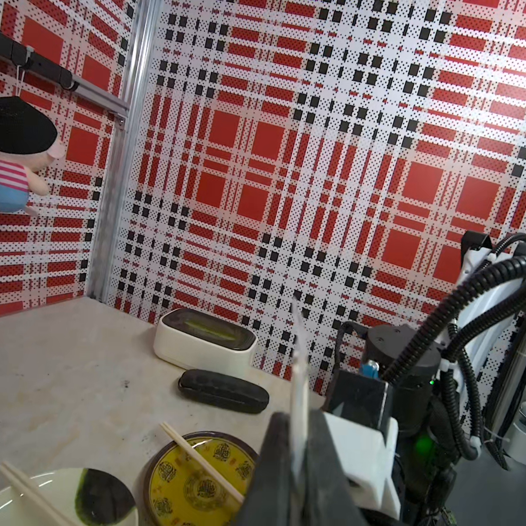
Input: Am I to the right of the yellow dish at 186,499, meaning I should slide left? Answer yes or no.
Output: yes
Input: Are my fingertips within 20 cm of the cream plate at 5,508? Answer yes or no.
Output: no
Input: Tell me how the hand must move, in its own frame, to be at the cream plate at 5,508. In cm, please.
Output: left by 27.1 cm; down by 23.2 cm; forward by 8.7 cm
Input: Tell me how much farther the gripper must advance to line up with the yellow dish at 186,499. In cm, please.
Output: 12.6 cm
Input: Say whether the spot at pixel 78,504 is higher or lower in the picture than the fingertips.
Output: lower
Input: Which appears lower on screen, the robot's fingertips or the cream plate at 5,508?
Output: the cream plate at 5,508
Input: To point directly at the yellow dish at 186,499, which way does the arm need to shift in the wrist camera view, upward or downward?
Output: down
